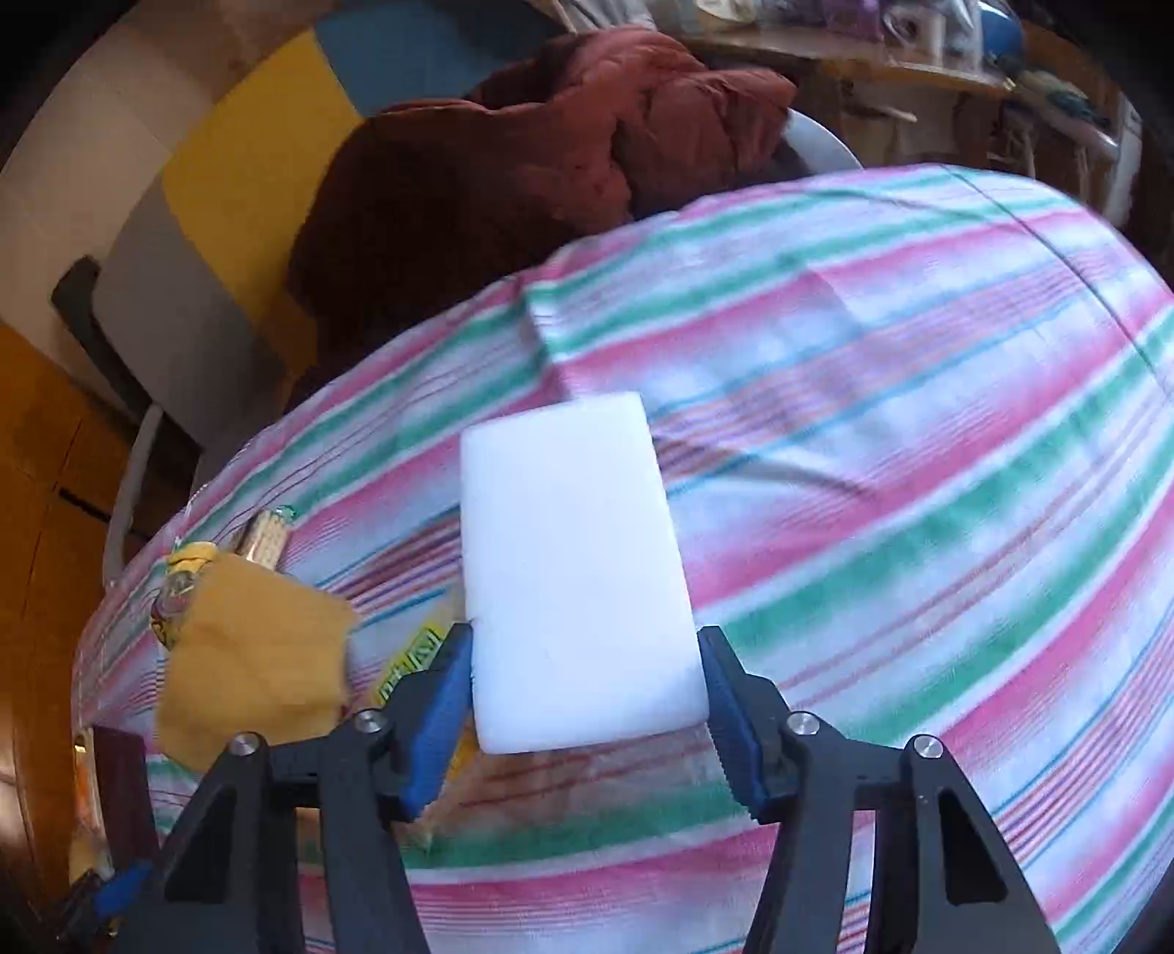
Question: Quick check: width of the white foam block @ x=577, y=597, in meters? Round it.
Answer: 0.06 m

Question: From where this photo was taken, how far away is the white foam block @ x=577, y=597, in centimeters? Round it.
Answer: About 11 cm from the camera.

